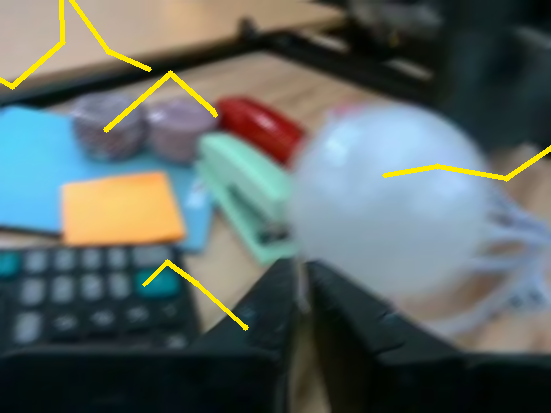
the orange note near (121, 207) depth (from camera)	255 mm.
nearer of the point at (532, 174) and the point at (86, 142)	The point at (86, 142).
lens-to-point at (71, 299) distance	181 mm.
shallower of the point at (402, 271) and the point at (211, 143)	The point at (402, 271).
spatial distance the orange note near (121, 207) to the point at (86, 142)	76 mm.
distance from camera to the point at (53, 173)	283 mm.
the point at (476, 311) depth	252 mm.
